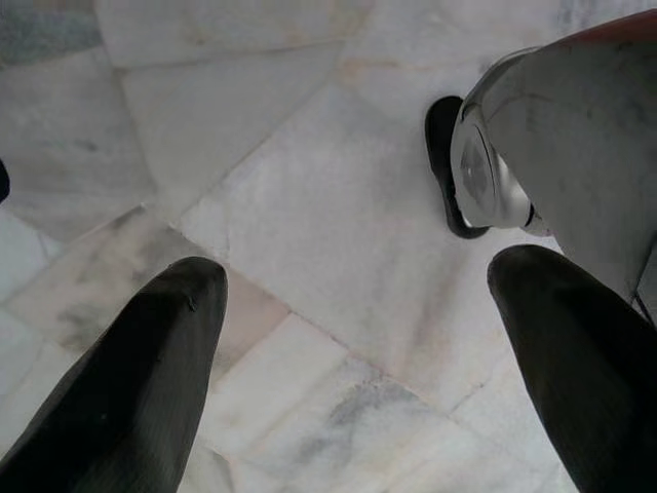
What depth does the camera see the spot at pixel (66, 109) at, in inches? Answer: About 24.1 inches.
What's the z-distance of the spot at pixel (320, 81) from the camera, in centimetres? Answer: Its depth is about 57.3 centimetres.
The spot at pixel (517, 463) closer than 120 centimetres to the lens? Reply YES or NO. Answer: YES
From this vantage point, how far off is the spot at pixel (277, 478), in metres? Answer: Depth: 0.715 metres.
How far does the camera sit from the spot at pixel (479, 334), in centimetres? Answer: 62.2 centimetres from the camera.
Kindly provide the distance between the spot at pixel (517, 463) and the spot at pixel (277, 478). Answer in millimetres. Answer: About 396 millimetres, straight-line.
